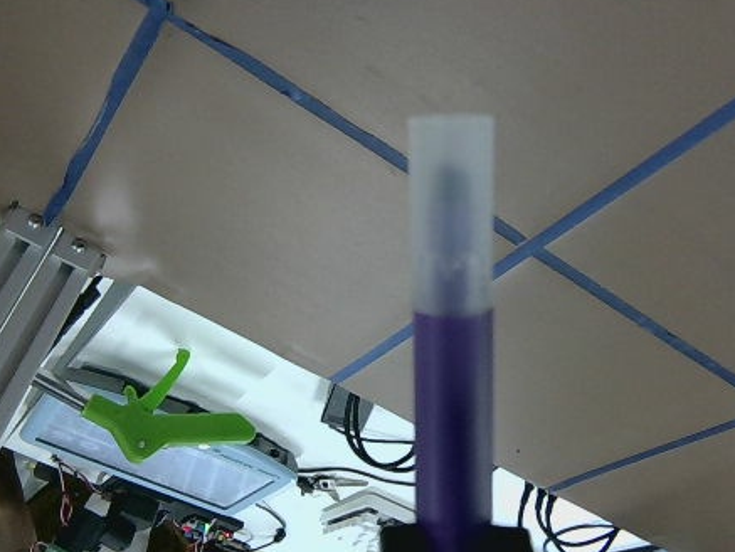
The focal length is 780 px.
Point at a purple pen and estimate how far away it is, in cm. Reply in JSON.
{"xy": [449, 145], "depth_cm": 14.1}
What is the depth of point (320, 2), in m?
0.367
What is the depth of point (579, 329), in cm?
52.8
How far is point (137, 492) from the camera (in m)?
1.083
